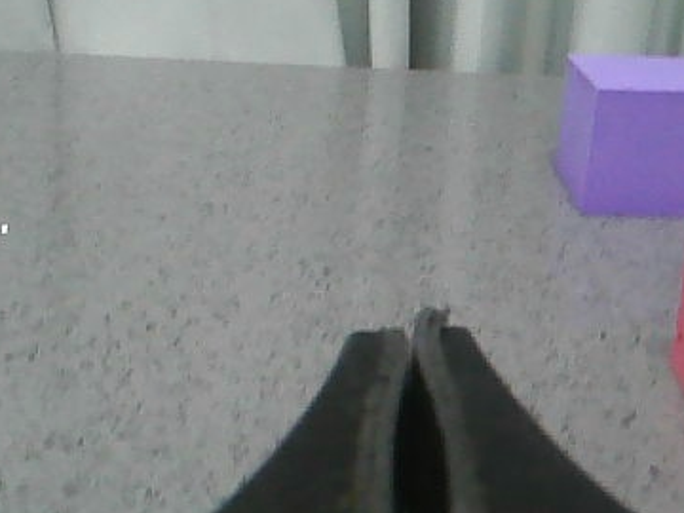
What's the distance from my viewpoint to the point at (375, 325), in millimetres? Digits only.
333

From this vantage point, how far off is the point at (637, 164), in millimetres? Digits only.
409

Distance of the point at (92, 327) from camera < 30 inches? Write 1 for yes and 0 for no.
1

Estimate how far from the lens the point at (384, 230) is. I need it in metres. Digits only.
0.401

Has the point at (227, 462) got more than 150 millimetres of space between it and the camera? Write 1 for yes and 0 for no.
1

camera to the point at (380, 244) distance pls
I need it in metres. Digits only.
0.390

